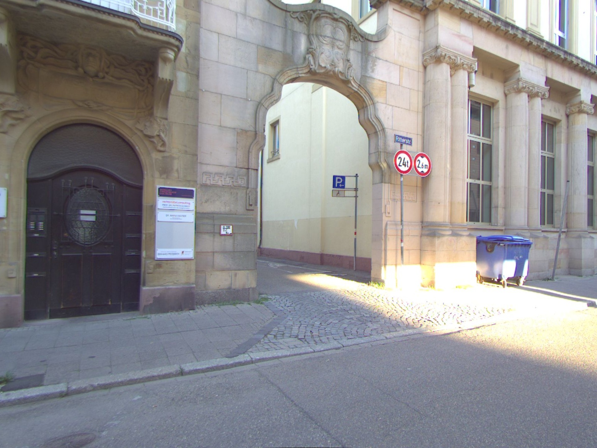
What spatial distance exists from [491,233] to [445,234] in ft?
5.39

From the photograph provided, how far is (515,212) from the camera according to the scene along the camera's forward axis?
1116cm

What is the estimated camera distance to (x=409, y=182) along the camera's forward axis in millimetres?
9444

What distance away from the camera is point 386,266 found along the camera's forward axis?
9.06m

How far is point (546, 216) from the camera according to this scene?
1342 centimetres

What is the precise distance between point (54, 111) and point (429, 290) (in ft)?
26.4

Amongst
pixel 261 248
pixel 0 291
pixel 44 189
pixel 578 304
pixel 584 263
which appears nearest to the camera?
pixel 0 291

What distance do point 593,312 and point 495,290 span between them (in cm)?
210

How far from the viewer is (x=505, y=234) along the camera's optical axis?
9.68 meters

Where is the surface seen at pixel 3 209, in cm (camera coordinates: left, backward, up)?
(415, -531, 20)

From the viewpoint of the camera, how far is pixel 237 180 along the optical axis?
7360mm

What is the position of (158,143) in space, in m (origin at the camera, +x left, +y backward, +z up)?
(2.34, -6.23, 1.30)

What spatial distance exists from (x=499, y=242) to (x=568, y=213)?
5.65 meters

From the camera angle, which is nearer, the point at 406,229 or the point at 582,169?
the point at 406,229

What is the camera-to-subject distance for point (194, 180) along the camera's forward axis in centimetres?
695

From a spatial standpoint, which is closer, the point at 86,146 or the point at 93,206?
the point at 93,206

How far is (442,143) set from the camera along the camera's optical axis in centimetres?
942

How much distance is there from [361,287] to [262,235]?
10.6m

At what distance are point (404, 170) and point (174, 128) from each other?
5500mm

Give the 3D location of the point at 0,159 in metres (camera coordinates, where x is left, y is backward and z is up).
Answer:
(4.19, -5.31, 0.86)

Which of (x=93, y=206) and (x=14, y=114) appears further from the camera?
(x=93, y=206)

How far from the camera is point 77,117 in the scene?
589 cm

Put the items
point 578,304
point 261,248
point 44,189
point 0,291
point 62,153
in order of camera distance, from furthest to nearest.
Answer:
point 261,248 → point 62,153 → point 578,304 → point 44,189 → point 0,291
